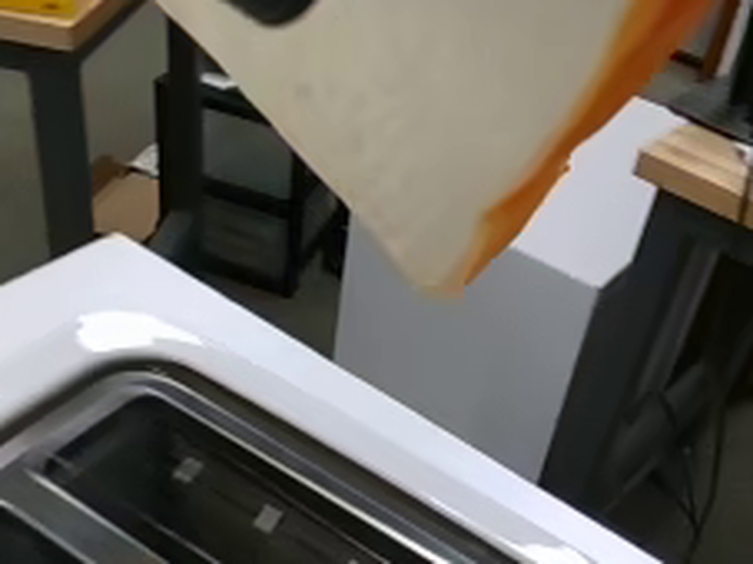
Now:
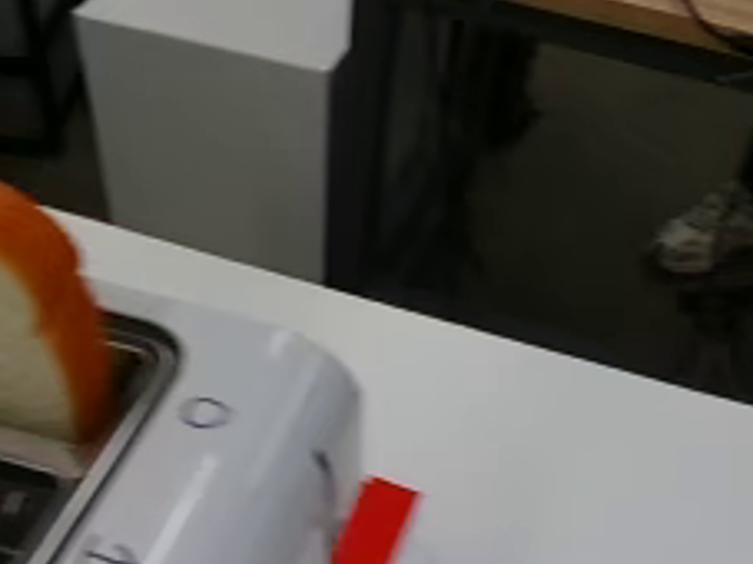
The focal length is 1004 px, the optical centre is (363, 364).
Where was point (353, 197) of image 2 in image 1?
[586, 420]
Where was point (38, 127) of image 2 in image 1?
[275, 267]
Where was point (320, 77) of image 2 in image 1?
[590, 293]
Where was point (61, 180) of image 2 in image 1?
[282, 321]
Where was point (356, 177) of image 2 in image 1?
[597, 400]
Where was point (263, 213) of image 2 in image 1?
[481, 409]
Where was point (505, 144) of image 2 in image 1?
[737, 403]
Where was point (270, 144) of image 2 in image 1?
[512, 343]
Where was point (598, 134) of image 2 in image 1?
out of view
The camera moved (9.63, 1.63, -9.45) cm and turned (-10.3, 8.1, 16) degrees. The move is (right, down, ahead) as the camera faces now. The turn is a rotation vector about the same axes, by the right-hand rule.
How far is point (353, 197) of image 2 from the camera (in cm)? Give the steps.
Match in image 1: (586, 420)
Lens distortion: small
Corrected for the turn = (586, 420) rotated by (10.3, -8.1, -16) degrees = (425, 198)
Disparity in x = 425 - 353 = 72 px
Pixels from centre = 425 - 363 = 62 px
Depth = (focal length × move right - pixels from centre × move ahead) / disparity = (1004 × 9.63 - 62 × (-9.45)) / 72 = (9668.52 - (-585.9)) / 72 = 10254.42 / 72 = 142.4 cm
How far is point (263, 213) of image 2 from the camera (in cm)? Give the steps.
Match in image 1: (481, 409)
Lens distortion: small
Corrected for the turn = (481, 409) rotated by (10.3, -8.1, -16) degrees = (323, 215)
Disparity in x = 323 - 263 = 60 px
Pixels from centre = 323 - 363 = -40 px
Depth = (focal length × move right - pixels from centre × move ahead) / disparity = (1004 × 9.63 - (-40) × (-9.45)) / 60 = (9668.52 - 378) / 60 = 9290.52 / 60 = 154.8 cm
